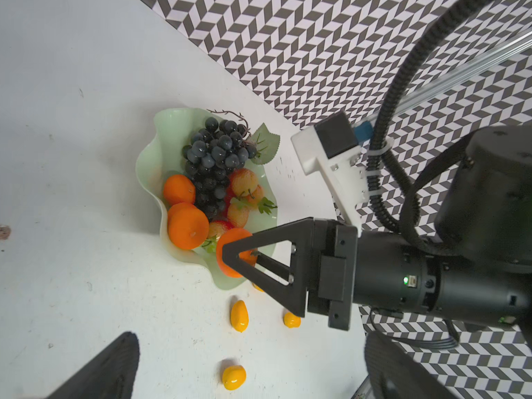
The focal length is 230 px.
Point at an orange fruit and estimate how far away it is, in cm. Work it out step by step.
Location: (178, 191)
Opposite edges: (162, 191), (195, 187)
Size in the image = √((195 − 162)² + (191 − 187)²) = 33 px
True size ≈ 4.0 cm
Depth = focal length × true size ÷ size in the image = 230 × 4.0 ÷ 33 = 27.9 cm
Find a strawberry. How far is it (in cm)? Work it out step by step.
Location: (243, 178)
Opposite edges: (230, 186), (257, 177)
Size in the image = √((257 − 230)² + (186 − 177)²) = 28 px
True size ≈ 4.1 cm
Depth = focal length × true size ÷ size in the image = 230 × 4.1 ÷ 28 = 33.7 cm
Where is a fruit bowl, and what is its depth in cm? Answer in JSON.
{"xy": [160, 162], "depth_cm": 26.9}
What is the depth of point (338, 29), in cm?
49.8
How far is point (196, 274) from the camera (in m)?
0.310
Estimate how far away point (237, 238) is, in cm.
20.7
